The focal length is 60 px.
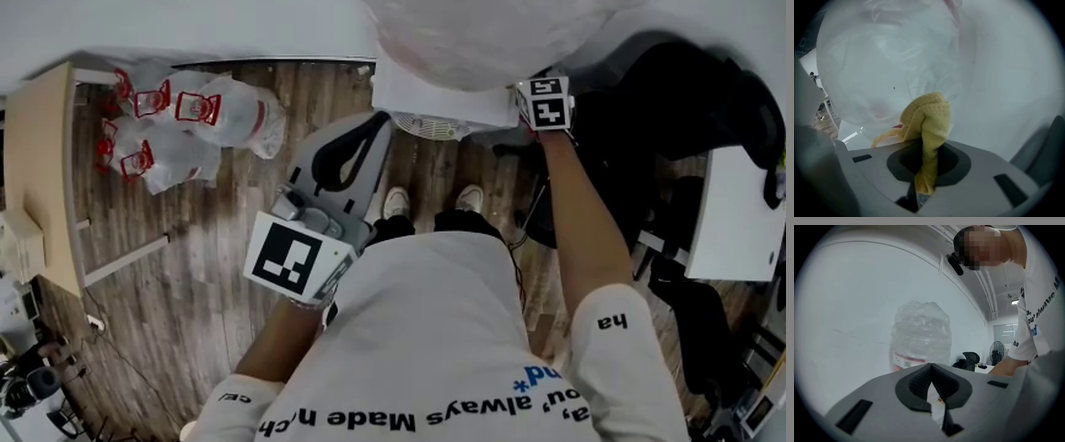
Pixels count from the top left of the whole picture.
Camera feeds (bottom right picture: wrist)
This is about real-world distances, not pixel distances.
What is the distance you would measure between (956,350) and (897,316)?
0.72m

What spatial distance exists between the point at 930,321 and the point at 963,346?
2.698 ft

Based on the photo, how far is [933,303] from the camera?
0.705 feet

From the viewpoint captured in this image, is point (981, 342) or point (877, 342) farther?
point (981, 342)

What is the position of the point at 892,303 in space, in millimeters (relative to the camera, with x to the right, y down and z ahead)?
(-236, -180, 344)

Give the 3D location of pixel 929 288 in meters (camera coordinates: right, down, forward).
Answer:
(-0.007, -0.409, 0.523)

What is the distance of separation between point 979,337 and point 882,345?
1.93 meters

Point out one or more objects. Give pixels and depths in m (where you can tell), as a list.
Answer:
- bottle (921, 337): 0.179 m
- fan (997, 351)

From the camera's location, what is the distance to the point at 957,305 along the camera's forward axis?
796 millimetres

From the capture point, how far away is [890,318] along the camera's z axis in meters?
0.34

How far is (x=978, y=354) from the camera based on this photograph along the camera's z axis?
135.9 centimetres

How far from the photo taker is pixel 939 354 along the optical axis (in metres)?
0.20

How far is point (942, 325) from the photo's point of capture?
20.9 centimetres

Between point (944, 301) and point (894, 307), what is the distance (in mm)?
501

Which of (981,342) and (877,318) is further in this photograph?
(981,342)

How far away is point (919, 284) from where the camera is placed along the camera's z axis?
1.519ft

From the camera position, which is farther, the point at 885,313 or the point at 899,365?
the point at 885,313

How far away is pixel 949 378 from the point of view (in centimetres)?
6.5
